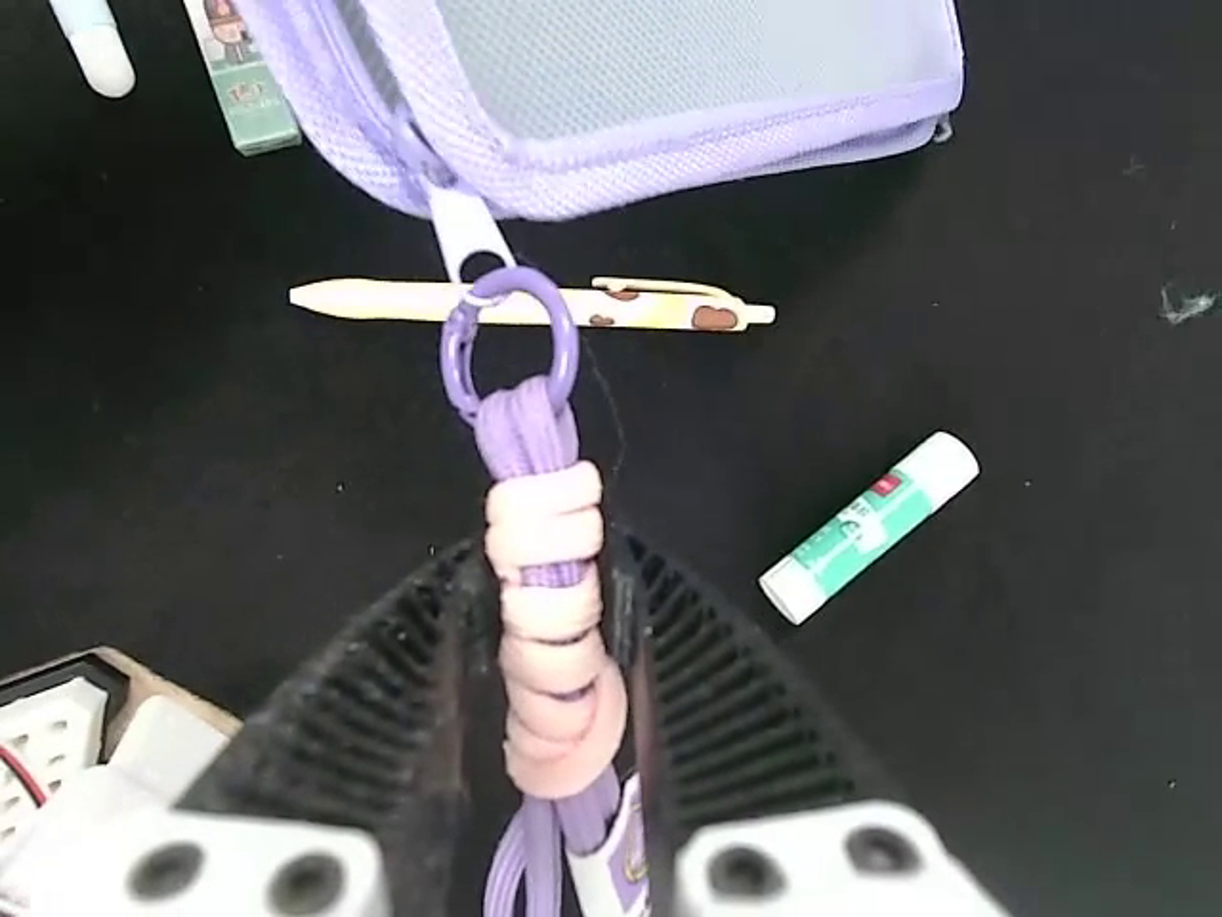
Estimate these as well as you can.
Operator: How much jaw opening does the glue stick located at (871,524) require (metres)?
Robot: 0.021 m
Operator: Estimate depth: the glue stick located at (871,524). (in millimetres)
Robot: 300 mm
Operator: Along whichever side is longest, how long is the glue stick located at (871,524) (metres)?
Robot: 0.090 m
